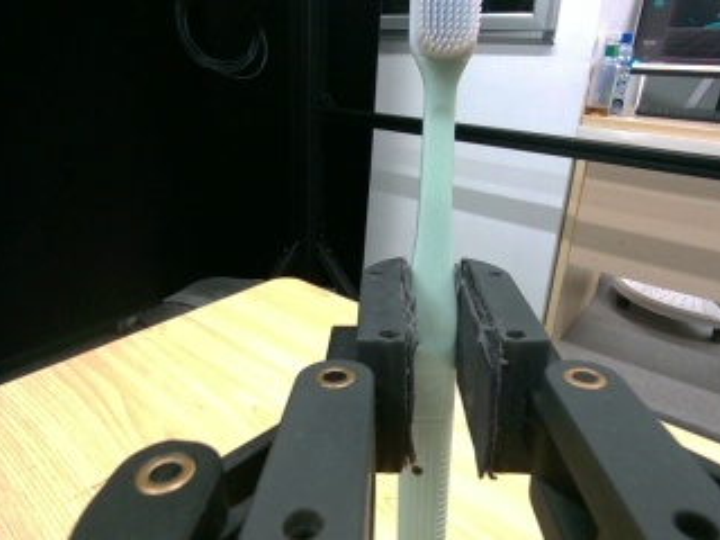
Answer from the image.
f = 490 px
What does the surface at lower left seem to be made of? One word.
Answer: Wood
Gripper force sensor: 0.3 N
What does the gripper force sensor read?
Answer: The gripper force sensor reads 0.3 N.
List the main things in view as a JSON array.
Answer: ["toothbrush", "gripper", "table", "bottles", "screen", "coiled cable", "black bar"]
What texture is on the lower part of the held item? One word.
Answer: Ribbed
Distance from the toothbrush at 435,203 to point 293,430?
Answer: 58 mm
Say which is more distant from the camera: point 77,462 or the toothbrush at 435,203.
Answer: point 77,462
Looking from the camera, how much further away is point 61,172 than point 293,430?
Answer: 1178 mm
